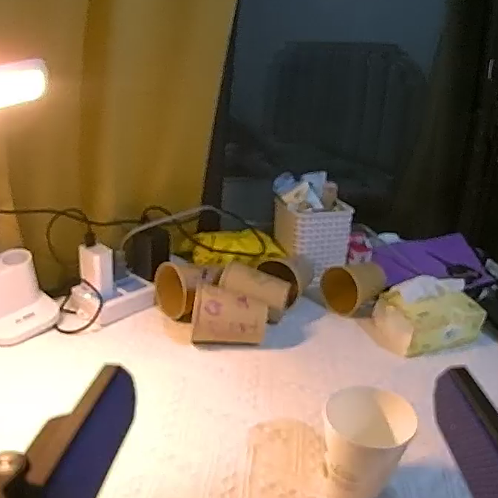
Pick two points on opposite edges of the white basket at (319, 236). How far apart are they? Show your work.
Physical span ≈ 11.5 cm
Edges: (274, 234), (348, 240)
Span in the image = √((348 - 274)² + (240 - 234)²) = 74 px
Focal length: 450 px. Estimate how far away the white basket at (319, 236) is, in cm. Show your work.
Depth = focal length × physical span / span in the image = 450 × 11.5 / 74 = 69.9 cm
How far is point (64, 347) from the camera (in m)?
0.472
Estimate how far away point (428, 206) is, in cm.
126.6
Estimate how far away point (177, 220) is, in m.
0.647
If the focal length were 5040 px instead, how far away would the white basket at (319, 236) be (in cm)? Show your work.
Depth = focal length × physical span / span in the image = 5040 × 11.5 / 74 = 783.2 cm
